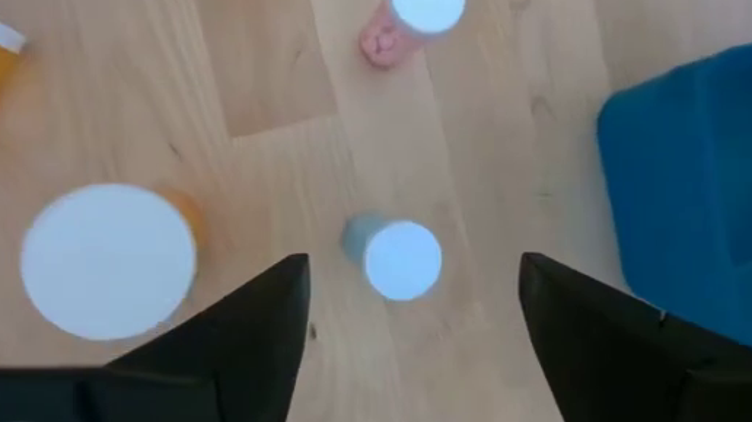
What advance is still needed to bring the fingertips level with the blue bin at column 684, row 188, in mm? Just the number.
76
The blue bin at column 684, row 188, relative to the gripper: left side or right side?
right
